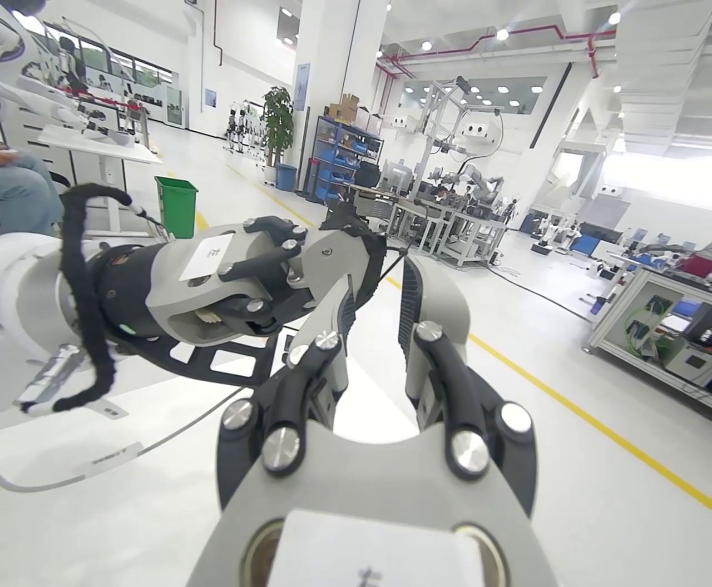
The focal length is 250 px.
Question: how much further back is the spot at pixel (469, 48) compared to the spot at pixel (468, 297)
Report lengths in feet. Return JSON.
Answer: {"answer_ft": 8.2}

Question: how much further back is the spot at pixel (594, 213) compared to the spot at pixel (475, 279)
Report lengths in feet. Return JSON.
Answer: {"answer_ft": 6.2}

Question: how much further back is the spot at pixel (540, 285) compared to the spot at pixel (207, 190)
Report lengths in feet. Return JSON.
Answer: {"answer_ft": 2.1}

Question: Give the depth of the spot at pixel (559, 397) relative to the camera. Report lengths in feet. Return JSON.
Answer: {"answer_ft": 5.8}

